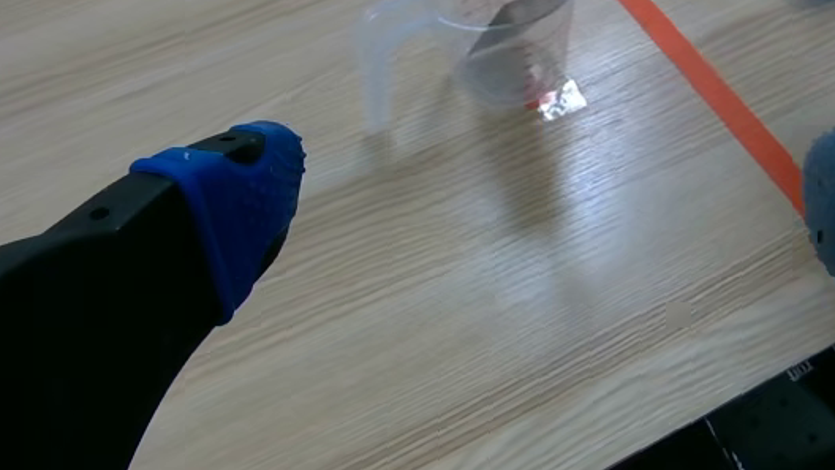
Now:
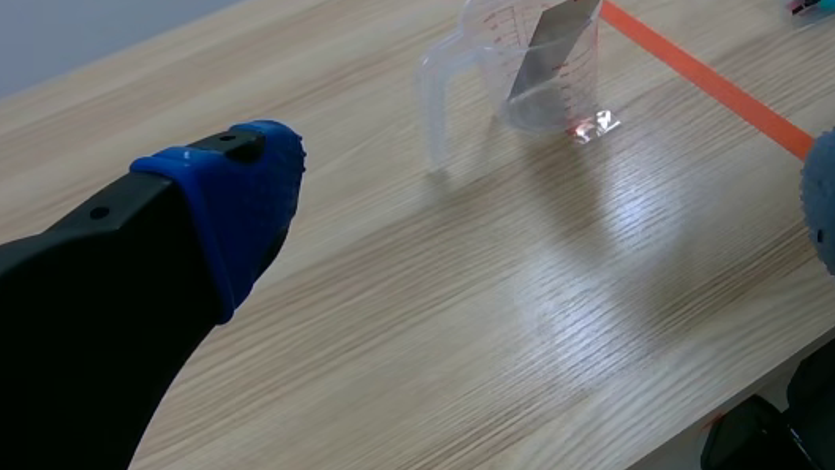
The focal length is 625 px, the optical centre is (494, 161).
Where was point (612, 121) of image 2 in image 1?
[578, 99]
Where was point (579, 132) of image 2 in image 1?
[540, 107]
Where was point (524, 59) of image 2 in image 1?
[484, 32]
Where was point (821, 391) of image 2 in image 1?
hidden
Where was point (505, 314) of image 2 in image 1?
[431, 319]
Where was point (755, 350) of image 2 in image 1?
[684, 396]
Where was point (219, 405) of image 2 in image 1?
hidden
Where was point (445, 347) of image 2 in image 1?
[363, 349]
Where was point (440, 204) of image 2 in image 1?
[377, 176]
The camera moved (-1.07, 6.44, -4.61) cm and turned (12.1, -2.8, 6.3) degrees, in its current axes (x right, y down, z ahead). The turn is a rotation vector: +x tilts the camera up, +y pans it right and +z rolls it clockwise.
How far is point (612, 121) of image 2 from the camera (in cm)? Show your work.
Match in image 1: (578, 99)
Lens distortion: small
Corrected for the turn = (578, 99) rotated by (-12.1, 2.8, -6.3) degrees = (609, 221)
Disparity in y = 221 - 121 = 100 px
Pixels from centre = 221 - 161 = 60 px
Depth = (focal length * move down - pixels from centre * move ahead) / disparity = (625 * 6.44 - 60 * (-4.61)) / 100 = (4025 - (-276.6)) / 100 = 4301.6 / 100 = 43.0 cm
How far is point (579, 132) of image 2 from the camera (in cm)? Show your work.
Match in image 1: (540, 107)
Lens distortion: small
Corrected for the turn = (540, 107) rotated by (-12.1, 2.8, -6.3) degrees = (572, 233)
Disparity in y = 233 - 132 = 101 px
Pixels from centre = 233 - 161 = 72 px
Depth = (focal length * move down - pixels from centre * move ahead) / disparity = (625 * 6.44 - 72 * (-4.61)) / 101 = (4025 - (-331.92)) / 101 = 4356.92 / 101 = 43.1 cm
